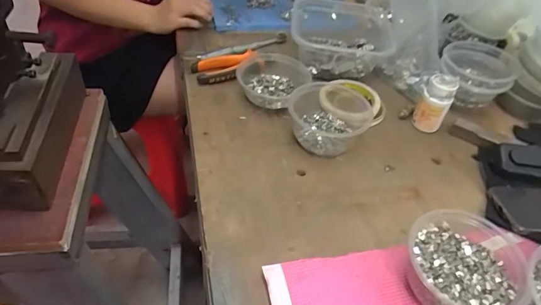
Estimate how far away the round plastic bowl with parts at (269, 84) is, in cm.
65.1
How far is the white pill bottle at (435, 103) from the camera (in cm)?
61.4
